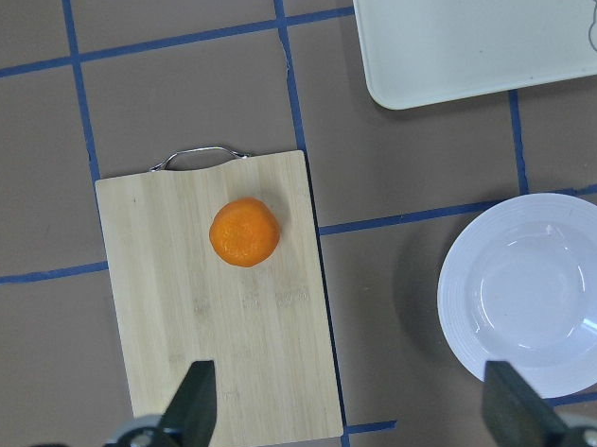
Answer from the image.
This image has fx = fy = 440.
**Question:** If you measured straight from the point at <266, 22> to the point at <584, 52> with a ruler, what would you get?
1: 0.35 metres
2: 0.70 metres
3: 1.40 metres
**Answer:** 1

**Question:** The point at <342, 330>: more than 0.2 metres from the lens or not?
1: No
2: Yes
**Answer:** 2

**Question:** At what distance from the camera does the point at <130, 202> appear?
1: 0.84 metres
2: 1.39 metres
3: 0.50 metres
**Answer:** 3

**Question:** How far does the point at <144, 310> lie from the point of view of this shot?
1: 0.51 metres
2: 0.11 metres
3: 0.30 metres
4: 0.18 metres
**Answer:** 1

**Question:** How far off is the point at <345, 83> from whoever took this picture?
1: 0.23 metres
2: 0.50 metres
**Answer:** 2

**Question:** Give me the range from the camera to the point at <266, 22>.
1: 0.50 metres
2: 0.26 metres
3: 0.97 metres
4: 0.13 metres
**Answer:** 1

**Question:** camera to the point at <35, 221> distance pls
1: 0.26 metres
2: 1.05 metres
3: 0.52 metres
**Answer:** 3

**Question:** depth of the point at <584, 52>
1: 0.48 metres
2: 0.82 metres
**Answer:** 1

